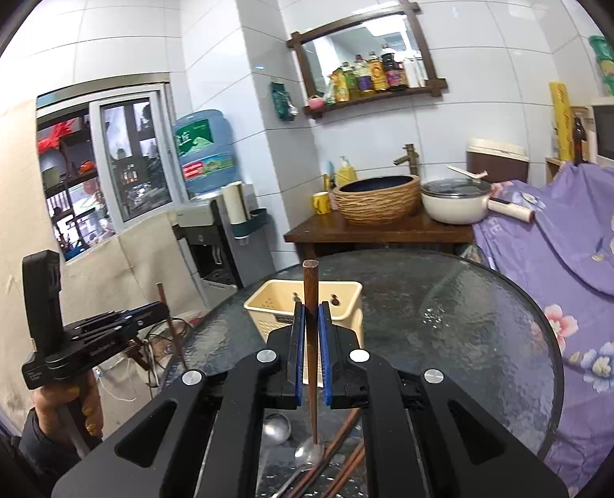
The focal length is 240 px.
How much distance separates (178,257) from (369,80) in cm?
132.6

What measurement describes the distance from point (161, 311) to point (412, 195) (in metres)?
0.91

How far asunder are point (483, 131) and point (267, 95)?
3.470ft

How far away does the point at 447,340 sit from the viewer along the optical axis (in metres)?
0.34

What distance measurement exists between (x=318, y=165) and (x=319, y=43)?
759 millimetres

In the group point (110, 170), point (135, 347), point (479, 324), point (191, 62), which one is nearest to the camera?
point (479, 324)

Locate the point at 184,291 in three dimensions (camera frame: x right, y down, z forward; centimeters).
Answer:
(-66.7, 23.4, 119.0)

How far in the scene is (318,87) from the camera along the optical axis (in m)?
1.16

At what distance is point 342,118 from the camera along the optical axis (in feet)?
3.85

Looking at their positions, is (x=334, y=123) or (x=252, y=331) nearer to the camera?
(x=252, y=331)

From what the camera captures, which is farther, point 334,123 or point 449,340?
point 334,123

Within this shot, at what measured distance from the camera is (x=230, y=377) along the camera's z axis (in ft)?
0.21

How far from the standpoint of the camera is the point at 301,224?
119.1 centimetres

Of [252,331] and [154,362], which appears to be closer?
[252,331]

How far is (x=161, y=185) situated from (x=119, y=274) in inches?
20.85

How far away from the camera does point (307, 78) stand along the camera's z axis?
113.0cm

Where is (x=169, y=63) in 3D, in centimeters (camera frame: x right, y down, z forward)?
(-82.3, -109.8, 94.0)

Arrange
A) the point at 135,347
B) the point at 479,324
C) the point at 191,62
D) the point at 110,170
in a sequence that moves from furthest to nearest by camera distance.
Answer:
1. the point at 191,62
2. the point at 110,170
3. the point at 135,347
4. the point at 479,324

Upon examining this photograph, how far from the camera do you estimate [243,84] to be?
3.032 ft

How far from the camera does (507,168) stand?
2.187 ft

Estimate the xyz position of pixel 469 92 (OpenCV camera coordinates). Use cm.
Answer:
(76.9, -74.2, 77.2)

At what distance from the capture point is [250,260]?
1.17 metres

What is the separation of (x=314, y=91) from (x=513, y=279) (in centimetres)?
129.6
